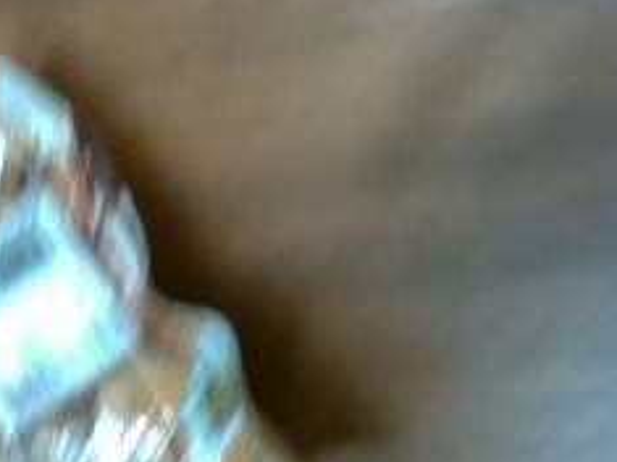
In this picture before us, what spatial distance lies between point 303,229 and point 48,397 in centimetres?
8.0

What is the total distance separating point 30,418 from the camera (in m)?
0.22

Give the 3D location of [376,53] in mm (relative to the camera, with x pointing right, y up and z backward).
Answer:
(13, 36, -182)

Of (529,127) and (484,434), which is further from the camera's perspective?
(484,434)

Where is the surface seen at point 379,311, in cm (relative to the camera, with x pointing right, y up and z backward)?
(1.6, -1.9, -20.5)

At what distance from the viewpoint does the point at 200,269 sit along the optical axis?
0.728ft

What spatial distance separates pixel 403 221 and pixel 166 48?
0.07m

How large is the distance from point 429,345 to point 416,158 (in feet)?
0.15

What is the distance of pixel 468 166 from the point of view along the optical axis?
0.601ft

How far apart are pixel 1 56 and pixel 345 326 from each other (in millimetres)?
116

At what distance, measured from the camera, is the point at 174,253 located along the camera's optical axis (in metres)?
0.22

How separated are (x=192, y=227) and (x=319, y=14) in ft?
0.21

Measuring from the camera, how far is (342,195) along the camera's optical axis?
0.20 meters

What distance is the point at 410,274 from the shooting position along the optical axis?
19.8cm

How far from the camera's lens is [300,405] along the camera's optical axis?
226 mm

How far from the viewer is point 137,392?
0.20m

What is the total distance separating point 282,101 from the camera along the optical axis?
0.639ft

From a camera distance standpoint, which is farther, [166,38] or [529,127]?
[166,38]

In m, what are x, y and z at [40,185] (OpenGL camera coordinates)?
(-0.067, 0.012, -0.207)
